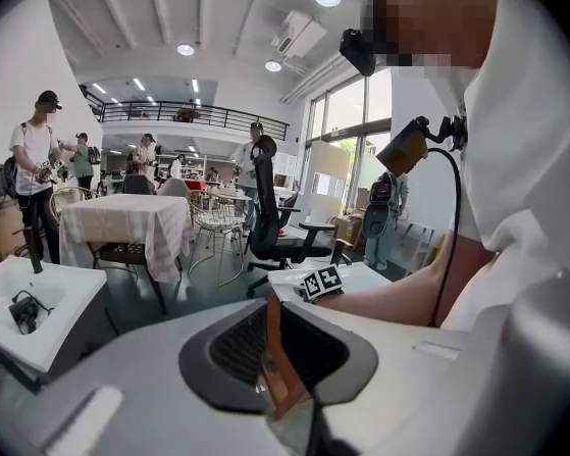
the spot at pixel (159, 132) or the spot at pixel (356, 212) in front = the spot at pixel (356, 212)
distance the spot at pixel (342, 112) to the spot at pixel (224, 279) = 504 cm
nearer the camera, the spot at pixel (224, 279) or the spot at pixel (342, 112) = the spot at pixel (224, 279)
measured depth of the spot at pixel (214, 220) = 120 cm
further back: the spot at pixel (183, 93) or the spot at pixel (333, 161) = the spot at pixel (183, 93)
